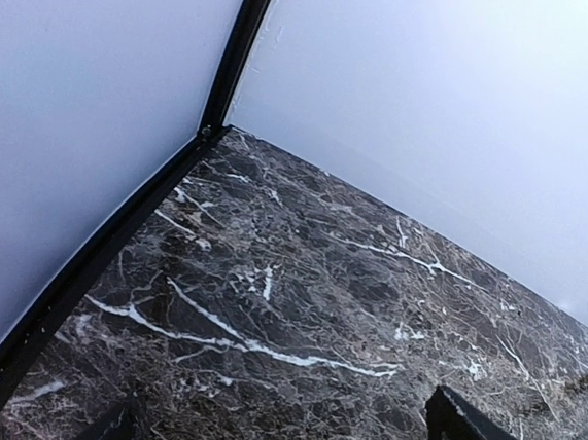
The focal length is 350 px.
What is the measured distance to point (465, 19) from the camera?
1.262 feet

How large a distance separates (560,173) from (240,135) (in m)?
0.519

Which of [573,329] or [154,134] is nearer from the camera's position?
[154,134]

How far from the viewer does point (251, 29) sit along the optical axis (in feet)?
1.445

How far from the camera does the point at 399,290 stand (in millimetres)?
401

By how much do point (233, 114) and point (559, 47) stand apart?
20.22 inches

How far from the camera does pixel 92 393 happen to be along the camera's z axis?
7.46 inches

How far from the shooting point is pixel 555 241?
20.95 inches

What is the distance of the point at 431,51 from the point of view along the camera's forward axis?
1.387ft

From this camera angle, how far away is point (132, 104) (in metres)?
0.281

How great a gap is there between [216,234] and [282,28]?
0.311m

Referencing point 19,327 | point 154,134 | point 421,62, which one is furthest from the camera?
point 421,62

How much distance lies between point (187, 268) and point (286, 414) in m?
0.150

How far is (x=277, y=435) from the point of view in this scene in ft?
0.735

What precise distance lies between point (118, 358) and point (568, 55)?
0.638 meters

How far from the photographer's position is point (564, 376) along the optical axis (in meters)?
0.418

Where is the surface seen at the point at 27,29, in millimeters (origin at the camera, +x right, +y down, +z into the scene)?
(-130, -95, 122)

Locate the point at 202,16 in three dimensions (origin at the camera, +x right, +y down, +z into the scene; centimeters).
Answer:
(-9.5, -21.6, 32.5)

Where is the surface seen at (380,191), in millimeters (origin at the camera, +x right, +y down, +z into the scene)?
(140, -46, 562)

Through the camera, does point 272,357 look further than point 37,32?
Yes

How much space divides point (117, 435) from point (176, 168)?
1.291 ft

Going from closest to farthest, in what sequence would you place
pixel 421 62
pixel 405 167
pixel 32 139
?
1. pixel 32 139
2. pixel 421 62
3. pixel 405 167

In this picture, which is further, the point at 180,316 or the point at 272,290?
the point at 272,290
